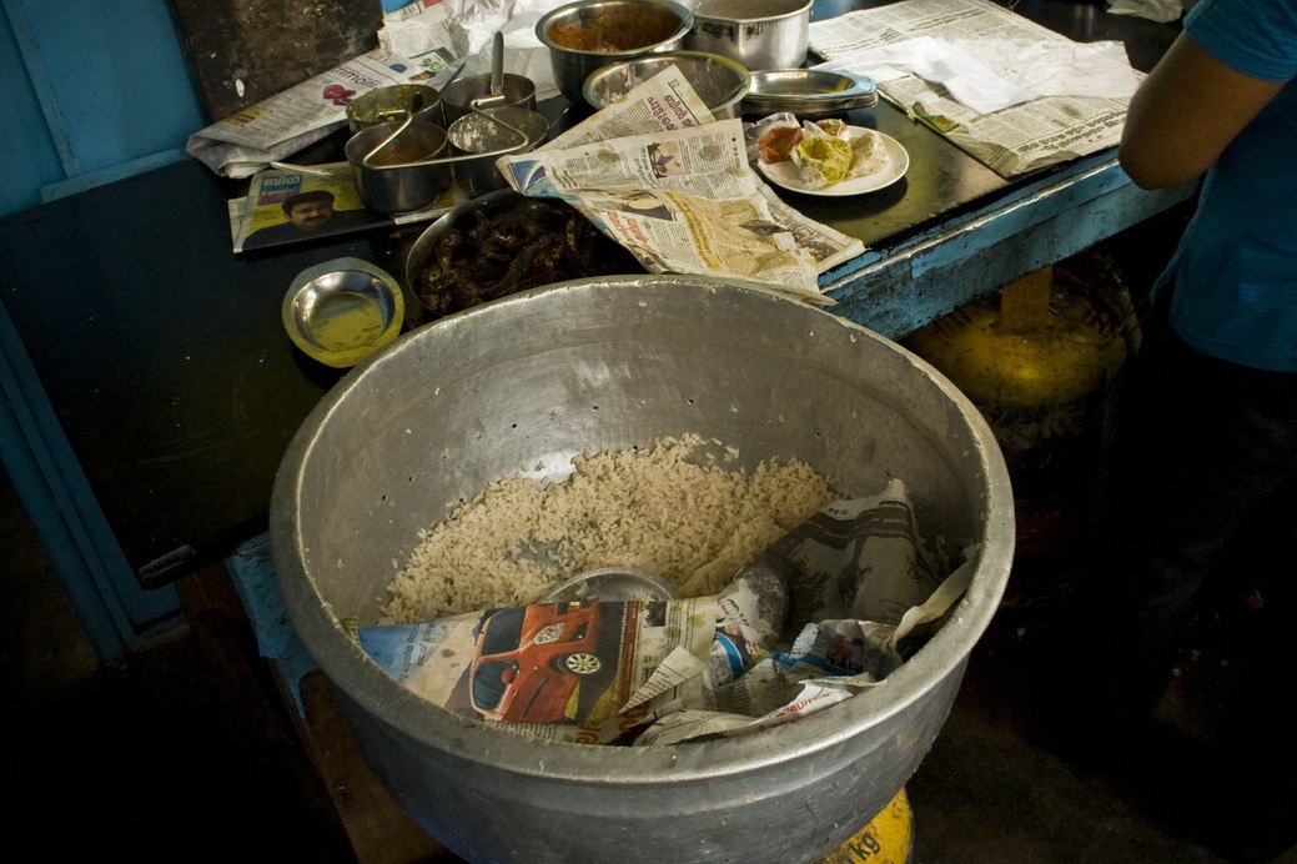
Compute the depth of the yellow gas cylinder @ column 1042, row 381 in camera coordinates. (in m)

2.00

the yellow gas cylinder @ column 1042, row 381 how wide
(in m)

0.33

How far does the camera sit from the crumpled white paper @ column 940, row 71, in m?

1.99

